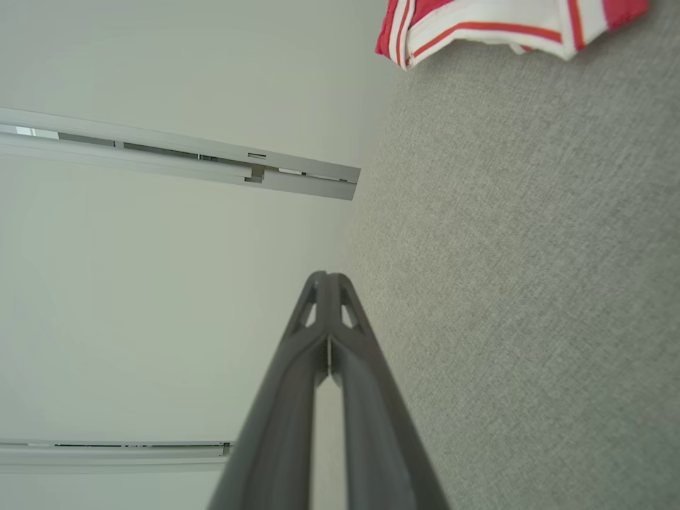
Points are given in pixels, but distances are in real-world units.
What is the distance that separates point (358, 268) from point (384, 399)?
0.312 m

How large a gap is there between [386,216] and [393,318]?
0.306 ft

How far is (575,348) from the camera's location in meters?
0.139

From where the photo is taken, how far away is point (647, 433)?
0.114 meters

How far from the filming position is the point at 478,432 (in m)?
0.182

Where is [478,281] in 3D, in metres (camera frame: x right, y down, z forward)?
(0.074, 0.014, 0.192)

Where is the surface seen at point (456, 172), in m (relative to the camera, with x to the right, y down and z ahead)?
(0.071, -0.051, 0.220)

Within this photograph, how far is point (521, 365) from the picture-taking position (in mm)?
161

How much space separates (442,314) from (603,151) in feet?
0.387

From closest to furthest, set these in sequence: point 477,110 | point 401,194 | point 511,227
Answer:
point 511,227 → point 477,110 → point 401,194

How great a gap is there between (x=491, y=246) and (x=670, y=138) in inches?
3.28

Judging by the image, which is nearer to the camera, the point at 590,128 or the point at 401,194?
the point at 590,128

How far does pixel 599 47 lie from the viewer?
0.139 meters

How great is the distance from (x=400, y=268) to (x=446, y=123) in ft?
0.356

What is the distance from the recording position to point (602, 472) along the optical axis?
126 mm

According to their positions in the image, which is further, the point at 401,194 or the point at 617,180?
the point at 401,194

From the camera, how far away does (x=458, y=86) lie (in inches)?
9.09

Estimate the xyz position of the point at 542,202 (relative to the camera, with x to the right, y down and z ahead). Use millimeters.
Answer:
(89, -23, 159)

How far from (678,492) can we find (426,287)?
14.9 cm

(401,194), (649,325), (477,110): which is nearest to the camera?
(649,325)

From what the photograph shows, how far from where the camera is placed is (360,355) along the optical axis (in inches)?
2.86

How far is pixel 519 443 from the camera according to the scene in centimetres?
15.9
